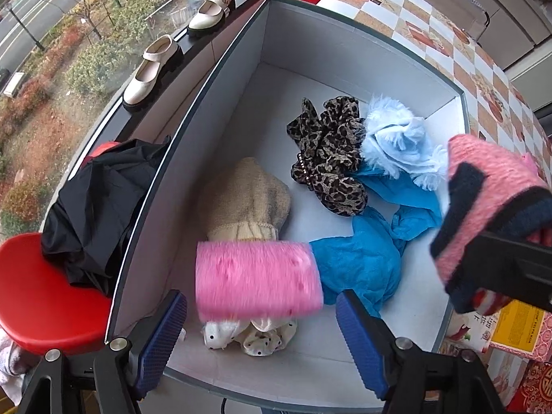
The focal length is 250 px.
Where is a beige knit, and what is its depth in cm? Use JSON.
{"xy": [245, 204], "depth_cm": 18.2}
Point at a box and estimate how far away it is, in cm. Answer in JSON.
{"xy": [295, 51], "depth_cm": 20.5}
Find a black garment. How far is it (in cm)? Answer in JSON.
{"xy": [92, 217], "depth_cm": 35.4}
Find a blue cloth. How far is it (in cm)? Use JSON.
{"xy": [364, 262], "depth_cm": 17.4}
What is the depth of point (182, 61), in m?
0.619
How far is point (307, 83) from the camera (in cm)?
23.8
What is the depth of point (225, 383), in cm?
12.1
